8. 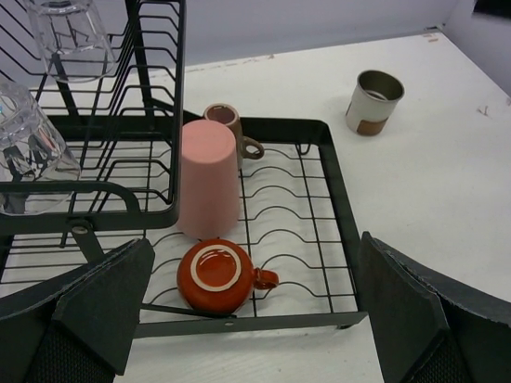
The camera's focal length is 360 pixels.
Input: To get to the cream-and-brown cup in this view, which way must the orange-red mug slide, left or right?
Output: right
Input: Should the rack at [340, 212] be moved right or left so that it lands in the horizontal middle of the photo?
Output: left
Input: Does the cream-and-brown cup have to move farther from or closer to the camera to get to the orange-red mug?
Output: closer
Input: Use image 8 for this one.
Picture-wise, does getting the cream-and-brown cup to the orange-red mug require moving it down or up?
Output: down
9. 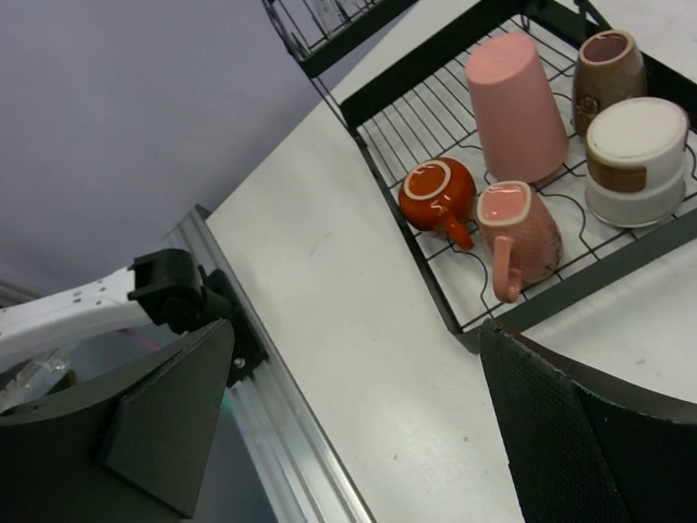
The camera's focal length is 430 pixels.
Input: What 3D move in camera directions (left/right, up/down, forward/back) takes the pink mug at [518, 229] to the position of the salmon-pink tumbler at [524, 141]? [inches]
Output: right by 1.2, then up by 3.5, then forward by 2.5
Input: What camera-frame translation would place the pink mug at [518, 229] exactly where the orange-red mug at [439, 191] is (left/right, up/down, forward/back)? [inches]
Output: left by 1.8, then up by 1.8, then forward by 3.4
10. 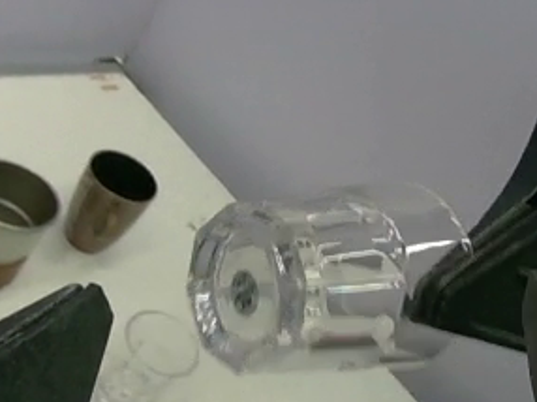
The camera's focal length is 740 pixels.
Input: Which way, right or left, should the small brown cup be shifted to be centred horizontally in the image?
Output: right
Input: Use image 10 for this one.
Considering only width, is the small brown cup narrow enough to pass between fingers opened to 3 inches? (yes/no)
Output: Yes.
